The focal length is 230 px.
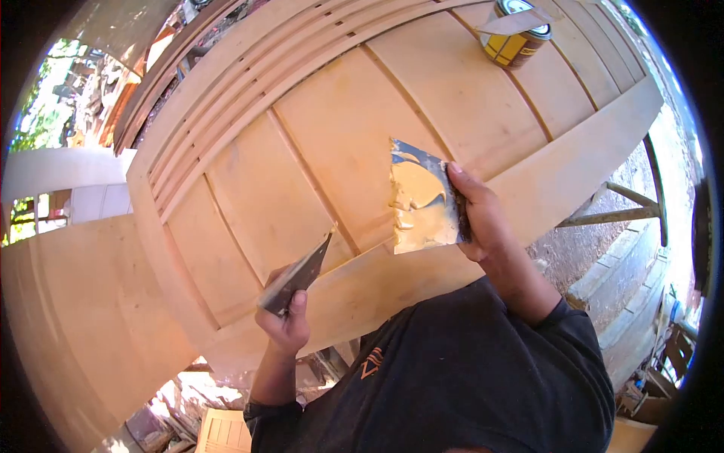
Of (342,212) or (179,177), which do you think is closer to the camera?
(342,212)

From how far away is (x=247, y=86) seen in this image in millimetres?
380

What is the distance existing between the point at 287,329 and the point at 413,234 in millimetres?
180

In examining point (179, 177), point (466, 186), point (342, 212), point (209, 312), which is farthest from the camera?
point (209, 312)

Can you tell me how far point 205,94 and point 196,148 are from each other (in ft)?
0.448

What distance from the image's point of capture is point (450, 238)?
0.737 ft

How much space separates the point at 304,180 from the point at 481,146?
12.31 inches

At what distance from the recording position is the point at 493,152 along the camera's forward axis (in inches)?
12.76

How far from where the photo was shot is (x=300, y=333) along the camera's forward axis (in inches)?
10.04

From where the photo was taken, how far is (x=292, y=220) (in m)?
0.412

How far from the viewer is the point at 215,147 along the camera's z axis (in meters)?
0.415

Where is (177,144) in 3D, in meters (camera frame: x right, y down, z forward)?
(-0.459, -0.233, 0.432)

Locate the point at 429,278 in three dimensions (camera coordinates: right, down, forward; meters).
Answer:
(0.119, 0.070, 0.360)

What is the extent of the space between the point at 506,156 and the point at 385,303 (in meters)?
0.332

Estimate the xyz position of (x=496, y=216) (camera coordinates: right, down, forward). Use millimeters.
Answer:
(144, -20, 207)

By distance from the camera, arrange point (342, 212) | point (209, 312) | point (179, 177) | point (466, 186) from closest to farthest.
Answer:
point (466, 186) < point (342, 212) < point (179, 177) < point (209, 312)

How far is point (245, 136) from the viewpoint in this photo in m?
0.401

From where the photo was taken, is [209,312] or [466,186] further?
[209,312]

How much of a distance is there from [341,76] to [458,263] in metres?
0.386

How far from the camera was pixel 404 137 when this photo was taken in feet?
1.169

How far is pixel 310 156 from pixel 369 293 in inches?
10.25

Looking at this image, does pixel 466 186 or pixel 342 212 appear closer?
pixel 466 186

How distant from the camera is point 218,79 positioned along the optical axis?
37.9 centimetres
